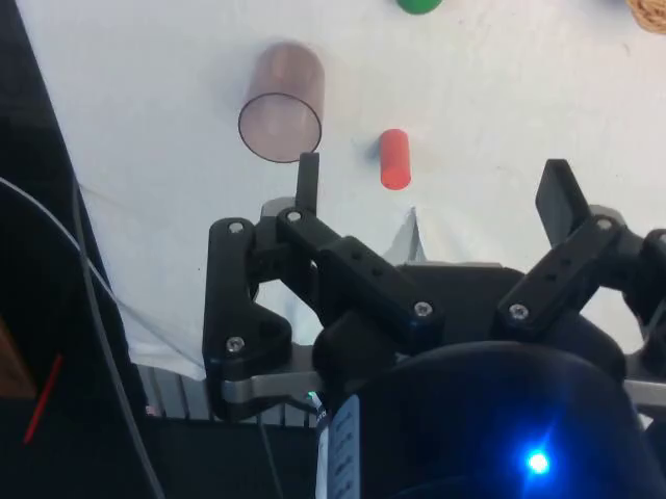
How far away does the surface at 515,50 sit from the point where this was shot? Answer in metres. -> 0.562 m or so.
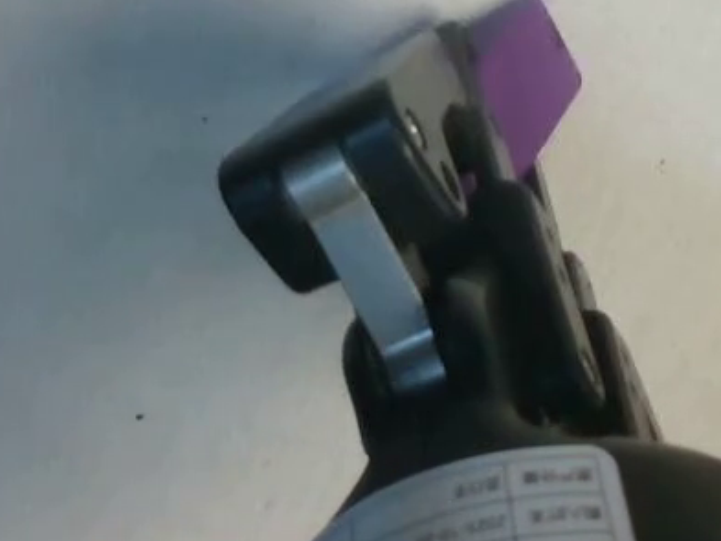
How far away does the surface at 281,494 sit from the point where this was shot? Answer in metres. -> 0.349 m or so.
